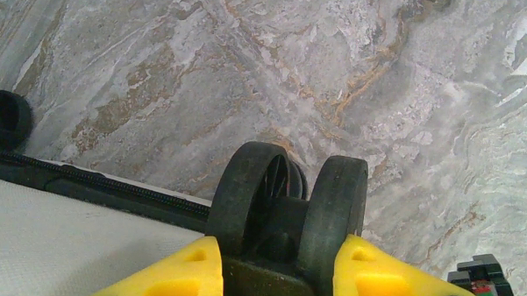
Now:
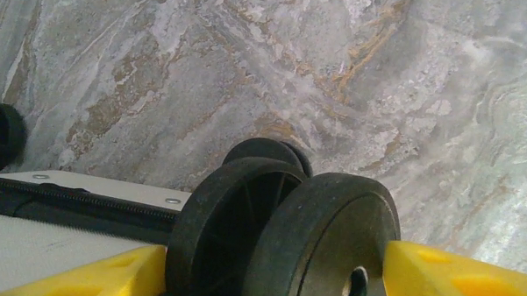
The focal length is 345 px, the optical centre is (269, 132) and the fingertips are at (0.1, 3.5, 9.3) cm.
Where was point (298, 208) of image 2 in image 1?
[337, 178]
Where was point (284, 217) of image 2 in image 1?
[327, 184]
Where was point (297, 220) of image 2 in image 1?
[340, 185]
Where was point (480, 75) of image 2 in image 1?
[459, 113]
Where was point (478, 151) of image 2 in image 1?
[453, 180]
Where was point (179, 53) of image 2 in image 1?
[192, 66]
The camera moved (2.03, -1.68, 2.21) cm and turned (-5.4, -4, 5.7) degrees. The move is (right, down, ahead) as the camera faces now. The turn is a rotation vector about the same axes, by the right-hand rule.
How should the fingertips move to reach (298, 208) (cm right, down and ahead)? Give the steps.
Same point in image 1: (337, 178)
Lens distortion: small
With the camera's turn undone = (337, 178) rotated by (5.4, 4, -5.7) degrees = (364, 138)
Parallax in y = 138 - 208 = -70 px
Pixels from centre = 138 - 132 = 6 px
Depth = (focal length * move down - pixels from centre * move ahead) / parallax = (345 * (-1.68) - 6 * 2.21) / (-70) = (-579.6 - 13.26) / (-70) = -592.86 / (-70) = 8.5 cm
Right of the camera = (x - centre x) * depth / focal length = (298 - 269) * 8.5 / 345 = 0.7 cm
Down from the camera = (y - centre y) * depth / focal length = (208 - 132) * 8.5 / 345 = 1.9 cm
From the fingertips = (right, down, depth) - fingertips = (0.7, 1.9, 8.5) - (0.1, 3.5, 9.3) = (0.6, -1.6, -0.8) cm
Between the fingers? no
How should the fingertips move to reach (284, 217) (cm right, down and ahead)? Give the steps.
Same point in image 1: (327, 184)
Lens distortion: small
With the camera's turn undone = (327, 184) rotated by (5.4, 4, -5.7) degrees = (355, 144)
Parallax in y = 144 - 217 = -73 px
Pixels from centre = 144 - 132 = 12 px
Depth = (focal length * move down - pixels from centre * move ahead) / parallax = (345 * (-1.68) - 12 * 2.21) / (-73) = (-579.6 - 26.52) / (-73) = -606.12 / (-73) = 8.3 cm
Right of the camera = (x - centre x) * depth / focal length = (284 - 269) * 8.3 / 345 = 0.4 cm
Down from the camera = (y - centre y) * depth / focal length = (217 - 132) * 8.3 / 345 = 2.0 cm
From the fingertips = (right, down, depth) - fingertips = (0.4, 2.0, 8.3) - (0.1, 3.5, 9.3) = (0.3, -1.5, -1.0) cm
Between the fingers? maybe
